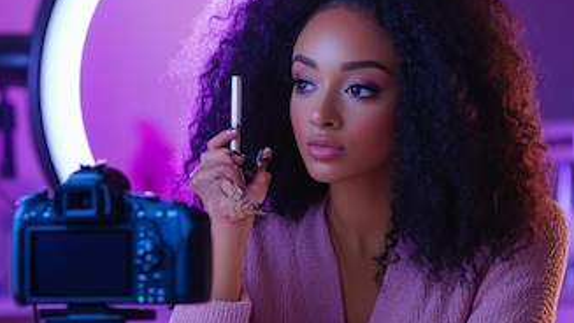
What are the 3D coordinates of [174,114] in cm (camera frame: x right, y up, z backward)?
(-16, 6, -237)

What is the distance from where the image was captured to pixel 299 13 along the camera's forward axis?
6.99 feet

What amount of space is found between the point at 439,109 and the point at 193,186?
0.31m

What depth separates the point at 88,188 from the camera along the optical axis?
5.18ft

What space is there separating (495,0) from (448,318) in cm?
40

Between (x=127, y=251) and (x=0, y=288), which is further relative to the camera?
(x=0, y=288)

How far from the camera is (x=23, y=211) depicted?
1.61 metres

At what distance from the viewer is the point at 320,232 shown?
7.02 feet

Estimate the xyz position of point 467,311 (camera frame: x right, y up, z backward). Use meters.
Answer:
(0.21, -0.18, -2.02)

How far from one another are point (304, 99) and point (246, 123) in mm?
178

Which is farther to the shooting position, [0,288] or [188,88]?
[0,288]

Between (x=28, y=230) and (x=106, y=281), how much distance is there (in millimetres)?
89

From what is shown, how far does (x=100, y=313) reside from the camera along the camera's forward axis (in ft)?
5.22

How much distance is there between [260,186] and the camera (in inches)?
79.8

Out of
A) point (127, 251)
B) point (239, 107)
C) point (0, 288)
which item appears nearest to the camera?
point (127, 251)

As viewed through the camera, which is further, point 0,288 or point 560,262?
point 0,288

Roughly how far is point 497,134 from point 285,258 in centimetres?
31

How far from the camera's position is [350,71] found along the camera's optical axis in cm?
202

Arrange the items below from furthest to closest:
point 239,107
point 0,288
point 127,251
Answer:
point 0,288, point 239,107, point 127,251

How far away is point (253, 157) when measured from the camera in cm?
208

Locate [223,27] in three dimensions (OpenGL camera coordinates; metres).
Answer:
(-0.08, 0.18, -2.25)

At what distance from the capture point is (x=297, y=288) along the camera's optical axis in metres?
2.11

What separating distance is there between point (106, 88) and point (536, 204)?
64 cm
